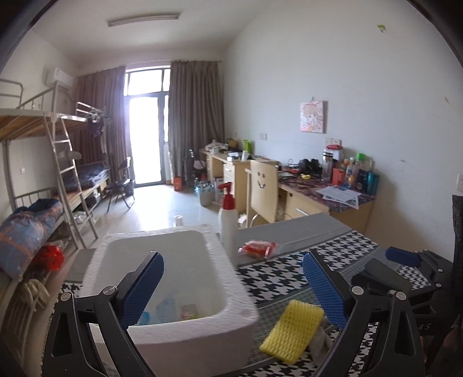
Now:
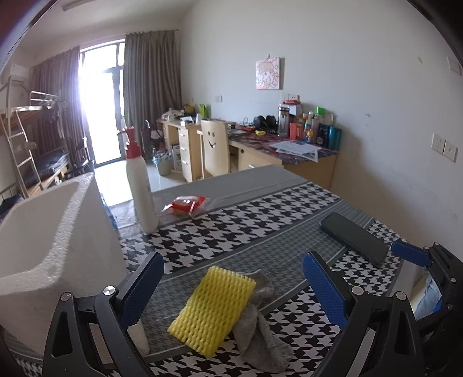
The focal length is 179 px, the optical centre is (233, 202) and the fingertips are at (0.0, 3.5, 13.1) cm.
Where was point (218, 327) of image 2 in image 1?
[302, 341]
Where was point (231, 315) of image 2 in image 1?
[310, 333]
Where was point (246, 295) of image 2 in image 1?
[319, 320]
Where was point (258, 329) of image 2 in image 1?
[324, 343]
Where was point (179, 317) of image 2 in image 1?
[270, 337]
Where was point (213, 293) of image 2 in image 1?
[296, 318]
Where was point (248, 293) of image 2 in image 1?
[320, 318]
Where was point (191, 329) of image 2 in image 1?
[281, 344]
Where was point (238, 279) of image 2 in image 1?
[313, 309]
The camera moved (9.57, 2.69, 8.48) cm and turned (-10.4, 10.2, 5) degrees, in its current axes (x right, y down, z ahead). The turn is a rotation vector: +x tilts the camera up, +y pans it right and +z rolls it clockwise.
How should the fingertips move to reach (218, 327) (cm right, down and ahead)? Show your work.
Same point in image 1: (302, 341)
Lens distortion: too large to triangulate
Depth by eye ≈ 15.6 cm
Right of the camera ≈ -1.5 cm
Down from the camera ≈ 13.3 cm
From the fingertips = (right, down, depth) - fingertips = (-1.5, 13.3, 15.6) - (0.0, 3.5, 13.1) = (-1.5, 9.8, 2.5) cm
Between the fingers? no
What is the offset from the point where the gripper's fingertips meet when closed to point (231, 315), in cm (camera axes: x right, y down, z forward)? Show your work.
Same point in image 1: (310, 333)
Lens distortion: too large to triangulate
Depth by eye ≈ 16.9 cm
Right of the camera ≈ -0.2 cm
Down from the camera ≈ 12.5 cm
From the fingertips = (right, down, depth) - fingertips = (-0.2, 12.5, 16.9) - (0.0, 3.5, 13.1) = (-0.2, 9.0, 3.8) cm
Between the fingers? no
